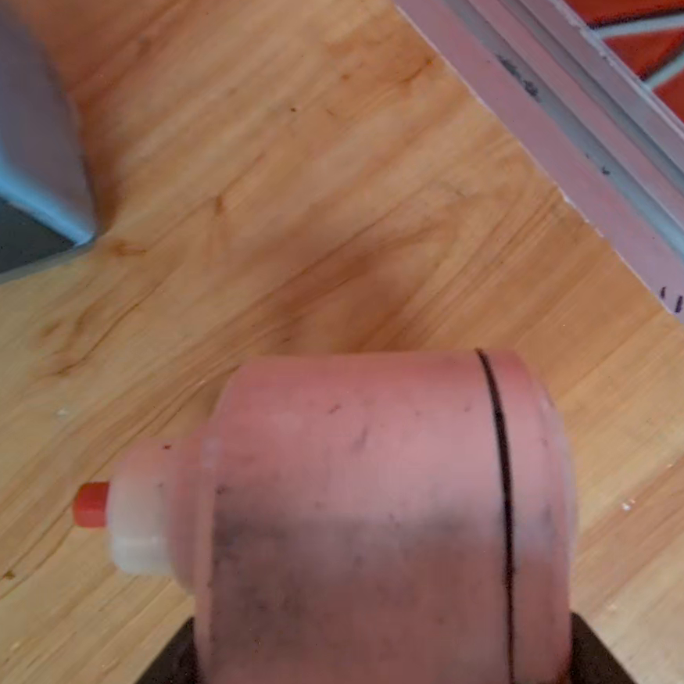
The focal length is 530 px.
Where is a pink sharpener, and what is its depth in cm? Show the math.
Location: (366, 504)
Edge pixels: (186, 587), (569, 587)
Apparent span = 569 − 186 = 383 px
Real span ≈ 5.2 cm
Depth = focal length × real span ÷ apparent span = 530 × 5.2 ÷ 383 = 7.2 cm
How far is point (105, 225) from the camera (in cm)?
19.7
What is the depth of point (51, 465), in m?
0.183
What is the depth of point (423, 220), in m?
0.194
